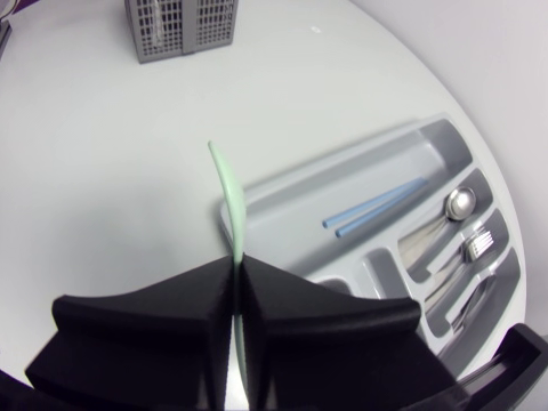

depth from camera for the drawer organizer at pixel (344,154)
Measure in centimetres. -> 23.9 cm
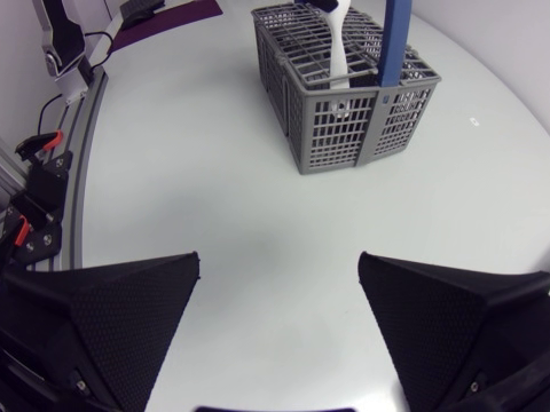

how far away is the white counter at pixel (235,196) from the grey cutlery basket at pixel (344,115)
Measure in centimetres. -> 14.4 cm
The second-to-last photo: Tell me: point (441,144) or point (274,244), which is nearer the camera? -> Point (274,244)
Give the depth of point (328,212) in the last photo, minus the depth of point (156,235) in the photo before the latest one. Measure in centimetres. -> 5.2 cm
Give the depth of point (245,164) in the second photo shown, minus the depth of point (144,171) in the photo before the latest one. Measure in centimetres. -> 6.9 cm
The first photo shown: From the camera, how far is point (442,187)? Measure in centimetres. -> 25.2 cm
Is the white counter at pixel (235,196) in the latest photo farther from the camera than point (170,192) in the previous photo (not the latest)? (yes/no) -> Yes
